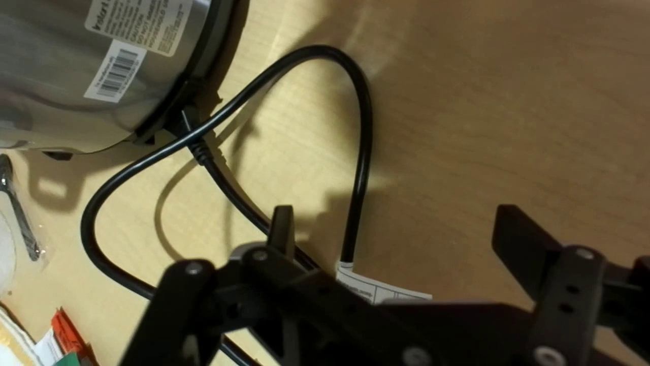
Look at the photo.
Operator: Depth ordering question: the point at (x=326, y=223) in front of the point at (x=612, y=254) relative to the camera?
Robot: no
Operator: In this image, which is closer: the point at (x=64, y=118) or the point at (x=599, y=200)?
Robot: the point at (x=599, y=200)
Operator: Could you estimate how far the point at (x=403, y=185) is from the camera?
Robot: 22.4 centimeters
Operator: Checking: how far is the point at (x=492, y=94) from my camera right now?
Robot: 20.3 centimeters
